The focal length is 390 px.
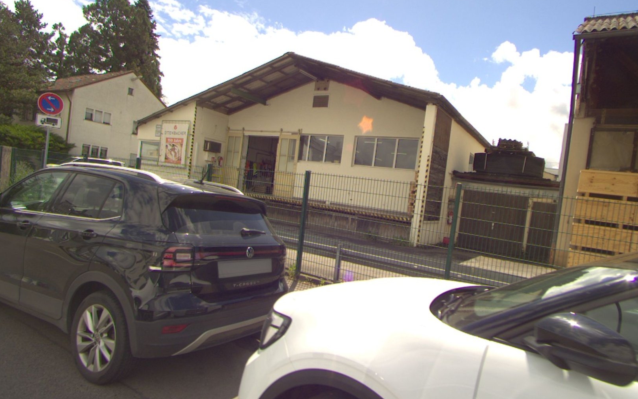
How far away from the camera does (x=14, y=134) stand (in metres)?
27.2

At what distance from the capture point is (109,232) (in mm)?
3049

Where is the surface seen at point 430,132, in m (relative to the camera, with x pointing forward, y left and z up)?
(12.87, -3.73, 2.14)

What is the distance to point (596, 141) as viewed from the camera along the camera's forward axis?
1092 centimetres

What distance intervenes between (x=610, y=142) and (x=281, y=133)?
43.6 ft

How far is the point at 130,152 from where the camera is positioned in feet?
115

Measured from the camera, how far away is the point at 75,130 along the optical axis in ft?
103

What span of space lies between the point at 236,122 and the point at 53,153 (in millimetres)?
16723

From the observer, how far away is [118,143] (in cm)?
3424

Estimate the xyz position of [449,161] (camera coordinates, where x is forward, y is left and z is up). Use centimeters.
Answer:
(1467, -500, 140)

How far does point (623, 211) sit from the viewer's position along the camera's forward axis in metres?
9.86

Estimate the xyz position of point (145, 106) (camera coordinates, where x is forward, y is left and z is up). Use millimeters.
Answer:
(35824, 15359, 7893)

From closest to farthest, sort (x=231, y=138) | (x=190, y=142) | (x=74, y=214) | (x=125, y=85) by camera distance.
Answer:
(x=74, y=214) < (x=190, y=142) < (x=231, y=138) < (x=125, y=85)

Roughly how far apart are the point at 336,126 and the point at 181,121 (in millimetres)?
8098

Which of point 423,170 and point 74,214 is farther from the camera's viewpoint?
point 423,170

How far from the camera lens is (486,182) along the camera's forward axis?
14411 millimetres

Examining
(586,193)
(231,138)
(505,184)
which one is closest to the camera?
(586,193)

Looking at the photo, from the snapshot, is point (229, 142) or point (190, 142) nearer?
point (190, 142)

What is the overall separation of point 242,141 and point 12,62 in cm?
2553

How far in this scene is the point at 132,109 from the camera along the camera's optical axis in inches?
1374

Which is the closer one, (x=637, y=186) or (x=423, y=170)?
(x=637, y=186)

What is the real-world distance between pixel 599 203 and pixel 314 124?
38.4 feet

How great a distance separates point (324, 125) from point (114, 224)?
600 inches
